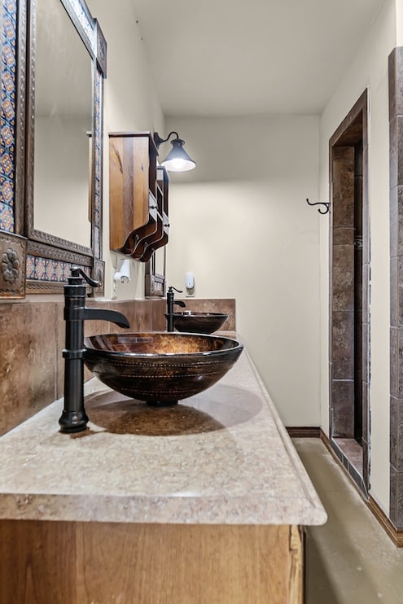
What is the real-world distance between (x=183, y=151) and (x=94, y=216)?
160cm

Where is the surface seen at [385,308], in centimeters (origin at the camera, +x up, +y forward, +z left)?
(-3, 209, -95)

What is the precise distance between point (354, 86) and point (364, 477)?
7.97 feet

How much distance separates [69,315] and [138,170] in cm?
107

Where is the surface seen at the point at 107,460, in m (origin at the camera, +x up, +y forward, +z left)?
(-0.25, 0.65, 0.15)

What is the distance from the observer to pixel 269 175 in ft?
11.3

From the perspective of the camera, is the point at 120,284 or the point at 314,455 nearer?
the point at 120,284

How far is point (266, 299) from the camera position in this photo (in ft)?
11.3

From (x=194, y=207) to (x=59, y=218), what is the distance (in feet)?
8.18

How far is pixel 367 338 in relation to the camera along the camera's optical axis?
2.35 metres

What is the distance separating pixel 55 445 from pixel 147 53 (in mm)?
2580

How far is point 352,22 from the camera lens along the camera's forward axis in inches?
88.6

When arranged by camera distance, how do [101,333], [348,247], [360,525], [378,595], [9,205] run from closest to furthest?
[9,205] < [101,333] < [378,595] < [360,525] < [348,247]

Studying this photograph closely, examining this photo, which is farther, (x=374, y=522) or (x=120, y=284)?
(x=374, y=522)

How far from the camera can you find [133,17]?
6.91 feet

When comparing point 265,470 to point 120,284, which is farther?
point 120,284

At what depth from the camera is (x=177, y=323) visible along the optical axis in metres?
2.37

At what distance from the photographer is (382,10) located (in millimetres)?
2110

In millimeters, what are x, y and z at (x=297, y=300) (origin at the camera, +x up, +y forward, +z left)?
(14, 3454, -822)

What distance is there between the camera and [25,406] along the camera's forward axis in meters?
0.85

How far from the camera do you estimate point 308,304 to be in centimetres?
345

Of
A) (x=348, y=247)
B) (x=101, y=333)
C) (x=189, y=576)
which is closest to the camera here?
(x=189, y=576)

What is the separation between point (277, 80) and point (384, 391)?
2.25 m
